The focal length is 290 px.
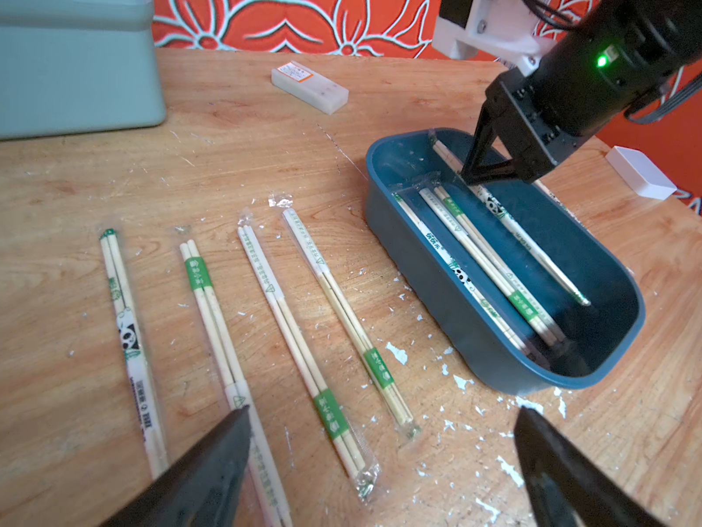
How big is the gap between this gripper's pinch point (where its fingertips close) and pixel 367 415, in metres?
0.115

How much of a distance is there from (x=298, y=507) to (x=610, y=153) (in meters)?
0.683

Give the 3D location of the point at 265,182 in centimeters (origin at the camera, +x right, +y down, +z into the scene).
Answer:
(-8.5, -7.7, 30.7)

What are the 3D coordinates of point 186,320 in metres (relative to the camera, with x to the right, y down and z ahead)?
(-0.112, 0.037, 0.217)

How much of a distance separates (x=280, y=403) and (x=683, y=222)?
65.6 cm

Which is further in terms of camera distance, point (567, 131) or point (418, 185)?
point (418, 185)

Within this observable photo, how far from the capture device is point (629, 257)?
0.352 meters

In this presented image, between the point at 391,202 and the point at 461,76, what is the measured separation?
510mm

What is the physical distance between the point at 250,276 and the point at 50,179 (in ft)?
0.591

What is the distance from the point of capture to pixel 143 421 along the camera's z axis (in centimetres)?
17.9

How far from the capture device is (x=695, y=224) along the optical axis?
437mm

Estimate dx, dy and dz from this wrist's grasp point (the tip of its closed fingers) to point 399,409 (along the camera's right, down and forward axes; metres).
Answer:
(0.025, 0.046, 0.106)

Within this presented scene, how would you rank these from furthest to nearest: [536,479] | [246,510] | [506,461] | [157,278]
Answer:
1. [157,278]
2. [506,461]
3. [246,510]
4. [536,479]

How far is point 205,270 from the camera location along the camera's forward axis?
23.5 cm

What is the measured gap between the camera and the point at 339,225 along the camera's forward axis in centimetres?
29.1

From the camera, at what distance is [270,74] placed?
16.13 inches

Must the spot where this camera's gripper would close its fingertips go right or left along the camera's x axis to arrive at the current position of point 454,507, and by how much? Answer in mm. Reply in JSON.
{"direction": "right", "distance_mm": 55}

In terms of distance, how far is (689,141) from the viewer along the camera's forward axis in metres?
0.483

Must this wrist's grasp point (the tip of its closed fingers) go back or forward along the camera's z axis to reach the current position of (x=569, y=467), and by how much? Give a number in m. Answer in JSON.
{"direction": "back", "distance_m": 0.032}

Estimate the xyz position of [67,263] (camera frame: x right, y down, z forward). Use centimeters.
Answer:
(-19.6, 0.0, 22.6)

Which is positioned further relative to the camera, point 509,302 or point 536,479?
point 509,302

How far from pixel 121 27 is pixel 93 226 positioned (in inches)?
5.78

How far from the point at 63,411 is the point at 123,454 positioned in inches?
1.64

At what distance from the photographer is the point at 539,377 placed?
16.8cm

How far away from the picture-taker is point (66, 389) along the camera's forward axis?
0.606 ft

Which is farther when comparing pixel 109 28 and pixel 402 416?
pixel 109 28

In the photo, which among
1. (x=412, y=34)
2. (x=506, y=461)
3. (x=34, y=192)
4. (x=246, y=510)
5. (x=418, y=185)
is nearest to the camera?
(x=246, y=510)
